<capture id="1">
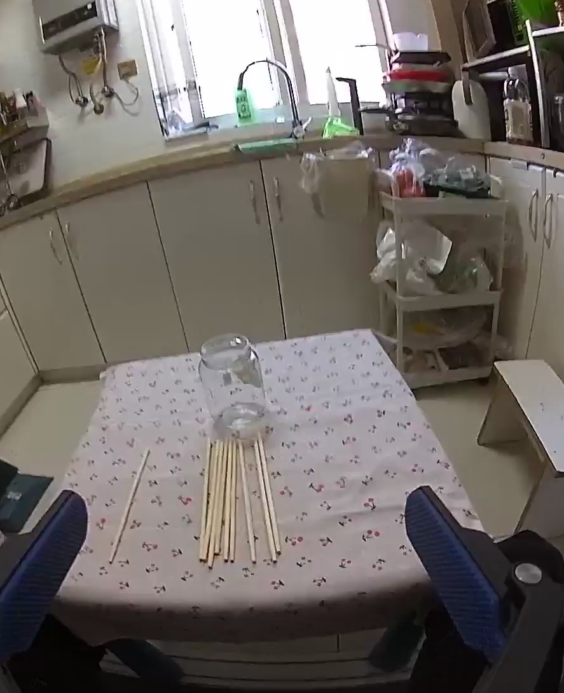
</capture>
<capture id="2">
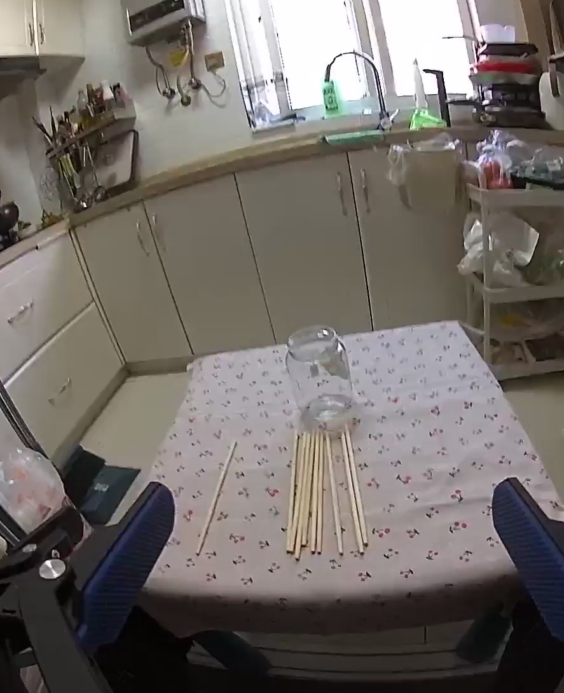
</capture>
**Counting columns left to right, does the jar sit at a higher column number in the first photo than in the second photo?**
no

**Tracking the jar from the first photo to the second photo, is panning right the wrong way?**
no

